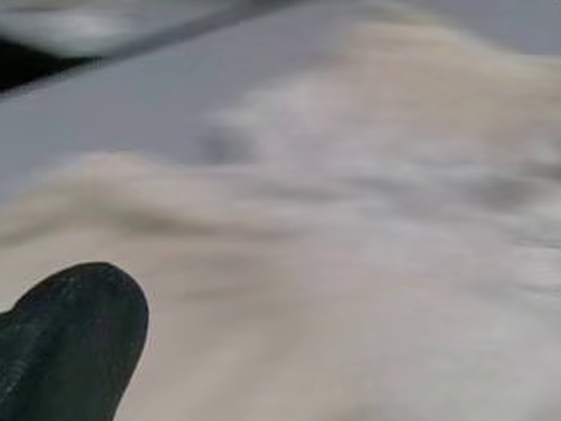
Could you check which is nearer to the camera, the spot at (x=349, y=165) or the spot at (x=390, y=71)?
the spot at (x=349, y=165)
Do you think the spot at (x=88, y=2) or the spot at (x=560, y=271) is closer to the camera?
the spot at (x=560, y=271)
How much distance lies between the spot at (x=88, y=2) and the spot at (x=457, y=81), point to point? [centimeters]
51.5 cm
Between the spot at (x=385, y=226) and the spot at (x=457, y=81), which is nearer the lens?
the spot at (x=385, y=226)
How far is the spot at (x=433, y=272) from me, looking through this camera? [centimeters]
29.1 cm
